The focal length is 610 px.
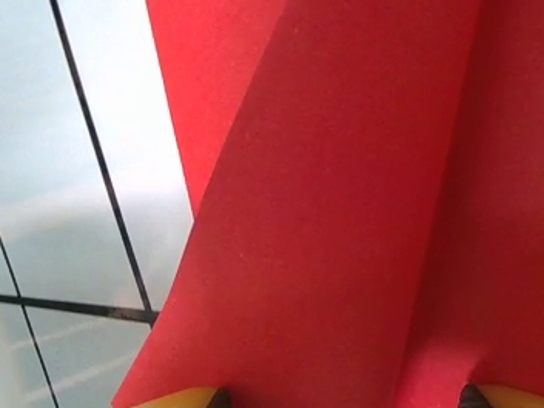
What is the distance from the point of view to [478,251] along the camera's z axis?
0.266 ft

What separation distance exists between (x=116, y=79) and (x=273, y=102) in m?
0.068

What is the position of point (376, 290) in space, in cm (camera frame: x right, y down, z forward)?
(1.5, 1.2, 8.6)

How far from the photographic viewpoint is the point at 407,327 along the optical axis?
0.088 m

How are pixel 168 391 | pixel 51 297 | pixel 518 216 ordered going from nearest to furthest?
pixel 518 216 < pixel 168 391 < pixel 51 297

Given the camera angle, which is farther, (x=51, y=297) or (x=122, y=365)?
(x=51, y=297)

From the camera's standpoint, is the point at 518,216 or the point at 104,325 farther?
the point at 104,325

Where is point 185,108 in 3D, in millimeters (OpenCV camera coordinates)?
(-17, -19, 122)

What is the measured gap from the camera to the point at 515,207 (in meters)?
0.075

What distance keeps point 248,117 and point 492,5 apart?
0.035m

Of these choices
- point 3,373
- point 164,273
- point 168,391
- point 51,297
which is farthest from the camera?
point 3,373

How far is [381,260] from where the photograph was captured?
84mm

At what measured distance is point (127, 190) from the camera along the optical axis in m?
0.152

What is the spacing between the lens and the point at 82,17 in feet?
0.469

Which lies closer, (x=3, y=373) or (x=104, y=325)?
(x=104, y=325)

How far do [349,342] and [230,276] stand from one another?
0.066 ft

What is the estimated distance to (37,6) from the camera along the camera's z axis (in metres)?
0.158

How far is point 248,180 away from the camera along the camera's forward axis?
8.8 centimetres

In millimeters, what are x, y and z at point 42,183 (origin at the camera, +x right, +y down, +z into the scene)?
(-68, -6, 190)

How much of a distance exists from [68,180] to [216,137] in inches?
2.94

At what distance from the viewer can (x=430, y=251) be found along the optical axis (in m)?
0.087

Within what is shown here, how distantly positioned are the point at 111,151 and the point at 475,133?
0.326 ft

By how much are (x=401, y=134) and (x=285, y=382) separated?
0.042 metres
